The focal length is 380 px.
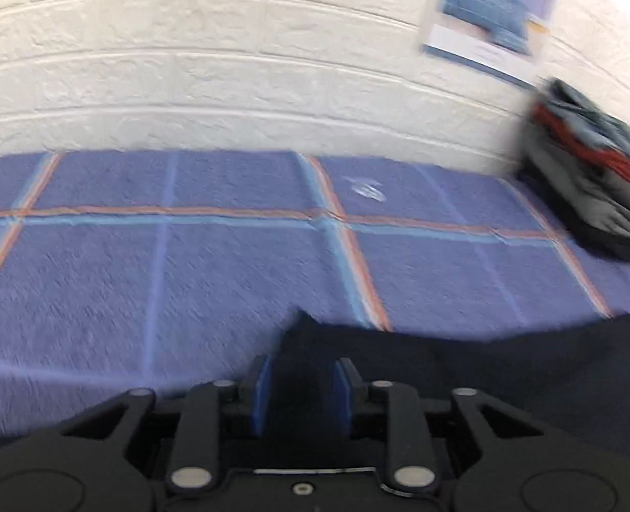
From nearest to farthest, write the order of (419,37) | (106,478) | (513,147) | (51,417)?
(106,478)
(51,417)
(419,37)
(513,147)

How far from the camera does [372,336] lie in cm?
25.4

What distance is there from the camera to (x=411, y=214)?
1.277 ft

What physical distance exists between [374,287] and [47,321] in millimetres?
242

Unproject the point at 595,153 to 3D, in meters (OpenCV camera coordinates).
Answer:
(0.402, -0.150, 0.423)

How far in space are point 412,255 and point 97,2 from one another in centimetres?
45.7

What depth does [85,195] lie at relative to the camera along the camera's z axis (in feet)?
1.016

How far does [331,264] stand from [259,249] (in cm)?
5.9

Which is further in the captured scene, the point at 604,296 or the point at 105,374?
the point at 604,296

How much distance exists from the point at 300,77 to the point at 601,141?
435 millimetres

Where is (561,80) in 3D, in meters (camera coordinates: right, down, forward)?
(0.410, -0.290, 0.484)

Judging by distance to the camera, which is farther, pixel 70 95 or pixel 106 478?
pixel 70 95

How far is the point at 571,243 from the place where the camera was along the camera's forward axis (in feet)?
1.444

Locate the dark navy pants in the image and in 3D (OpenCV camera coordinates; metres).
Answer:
(517, 362), at (0.156, 0.079, 0.256)

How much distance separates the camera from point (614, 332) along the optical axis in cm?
30.5

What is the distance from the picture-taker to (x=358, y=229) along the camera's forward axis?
352 mm

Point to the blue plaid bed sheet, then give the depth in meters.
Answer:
(164, 274), 0.263 meters

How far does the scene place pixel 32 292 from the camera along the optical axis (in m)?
0.220

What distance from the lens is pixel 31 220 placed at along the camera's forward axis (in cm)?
27.0
